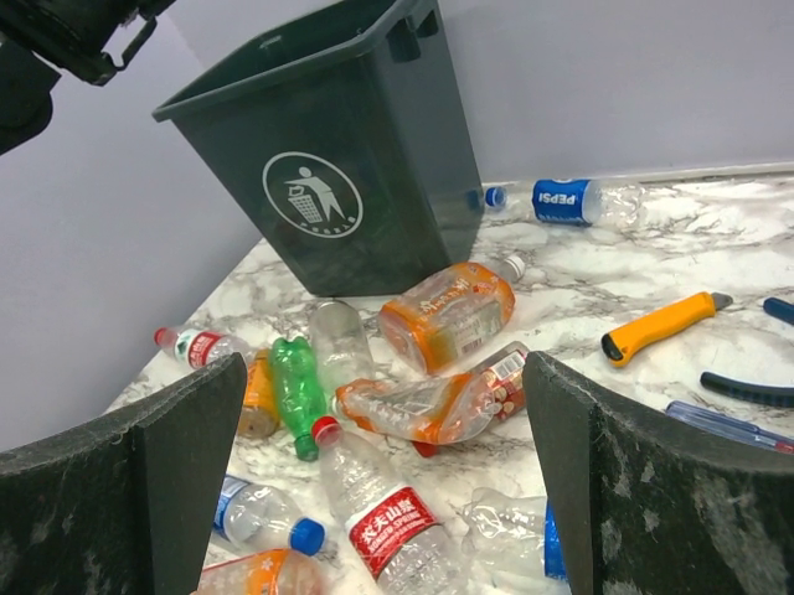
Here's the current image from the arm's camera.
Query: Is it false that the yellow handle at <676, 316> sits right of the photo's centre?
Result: No
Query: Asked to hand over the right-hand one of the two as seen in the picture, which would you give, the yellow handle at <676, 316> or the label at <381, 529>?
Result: The yellow handle
